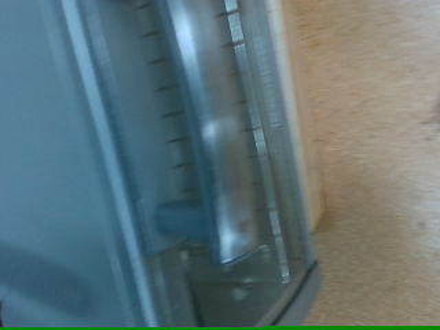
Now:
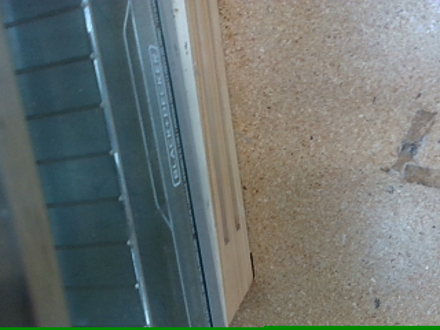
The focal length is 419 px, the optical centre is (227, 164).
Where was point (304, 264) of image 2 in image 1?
[364, 197]
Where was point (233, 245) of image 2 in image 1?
[310, 180]
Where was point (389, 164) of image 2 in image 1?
[429, 118]
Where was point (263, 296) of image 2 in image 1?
[332, 222]
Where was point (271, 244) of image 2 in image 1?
[337, 182]
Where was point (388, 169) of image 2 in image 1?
[428, 123]
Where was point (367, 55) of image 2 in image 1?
[412, 36]
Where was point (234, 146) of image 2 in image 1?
[308, 109]
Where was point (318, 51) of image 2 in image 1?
[374, 34]
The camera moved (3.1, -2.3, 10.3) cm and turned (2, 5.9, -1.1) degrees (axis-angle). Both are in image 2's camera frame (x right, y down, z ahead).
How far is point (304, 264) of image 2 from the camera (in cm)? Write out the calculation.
In image 1: (364, 197)
Lens distortion: small
With the camera's turn undone = (364, 197) rotated by (-2, -5.9, 1.1) degrees = (317, 213)
Parallax in y = 213 − 264 = -51 px
Pixels from centre = 213 − 164 = 49 px
Depth = (focal length × move down − pixels from centre × move ahead) / parallax = (419 × (-2.3) − 49 × 10.3) / (-51) = (-963.7 − 504.7) / (-51) = -1468.4 / (-51) = 28.8 cm
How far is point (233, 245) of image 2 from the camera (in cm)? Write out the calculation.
In image 1: (310, 180)
Lens distortion: small
With the camera's turn undone = (310, 180) rotated by (-2, -5.9, 1.1) degrees = (266, 195)
Parallax in y = 195 − 245 = -50 px
Pixels from centre = 195 − 164 = 31 px
Depth = (focal length × move down − pixels from centre × move ahead) / parallax = (419 × (-2.3) − 31 × 10.3) / (-50) = (-963.7 − 319.3) / (-50) = -1283 / (-50) = 25.7 cm
